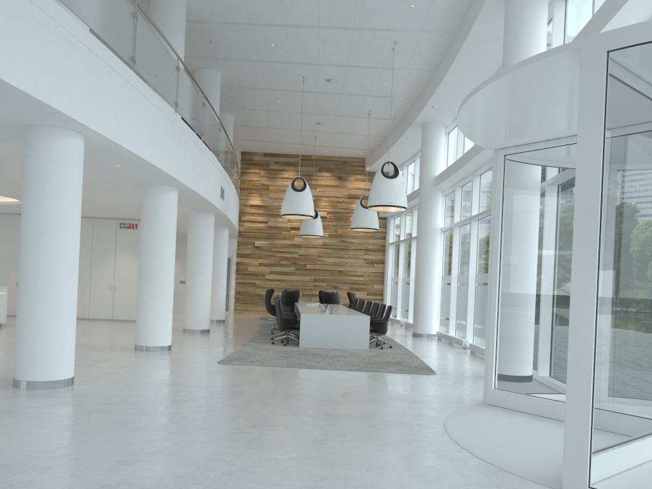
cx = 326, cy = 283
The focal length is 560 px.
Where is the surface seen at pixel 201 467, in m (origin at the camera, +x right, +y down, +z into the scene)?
(-0.91, 1.35, 4.15)

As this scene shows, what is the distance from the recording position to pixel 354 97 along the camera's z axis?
52.4 feet

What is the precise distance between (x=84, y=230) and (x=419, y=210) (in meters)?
9.99

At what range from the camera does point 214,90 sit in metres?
14.4

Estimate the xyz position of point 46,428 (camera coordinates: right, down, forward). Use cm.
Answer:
(-246, 128, 498)

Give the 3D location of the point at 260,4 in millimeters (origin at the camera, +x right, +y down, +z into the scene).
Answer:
(-1255, -5361, 10856)

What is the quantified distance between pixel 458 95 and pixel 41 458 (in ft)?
41.0

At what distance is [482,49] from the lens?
11.1 m

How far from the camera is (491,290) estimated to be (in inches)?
272

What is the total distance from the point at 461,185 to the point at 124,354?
32.0ft

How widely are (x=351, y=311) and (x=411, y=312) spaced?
626 centimetres

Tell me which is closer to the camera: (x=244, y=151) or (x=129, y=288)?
(x=129, y=288)

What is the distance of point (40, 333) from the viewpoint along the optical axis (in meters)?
6.61

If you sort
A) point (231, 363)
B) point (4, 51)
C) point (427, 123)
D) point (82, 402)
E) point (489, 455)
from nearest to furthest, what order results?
1. point (489, 455)
2. point (4, 51)
3. point (82, 402)
4. point (231, 363)
5. point (427, 123)

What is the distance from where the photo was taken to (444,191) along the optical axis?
1649cm

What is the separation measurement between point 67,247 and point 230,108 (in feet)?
38.9

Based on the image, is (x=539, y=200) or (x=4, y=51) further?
(x=539, y=200)

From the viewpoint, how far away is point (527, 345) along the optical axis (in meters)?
6.55

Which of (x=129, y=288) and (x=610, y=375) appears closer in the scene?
(x=610, y=375)

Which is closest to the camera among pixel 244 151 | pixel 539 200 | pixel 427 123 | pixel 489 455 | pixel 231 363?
pixel 489 455

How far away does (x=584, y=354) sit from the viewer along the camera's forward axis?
3.88 metres

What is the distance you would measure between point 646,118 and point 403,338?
39.7 feet

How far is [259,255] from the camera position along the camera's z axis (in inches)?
917
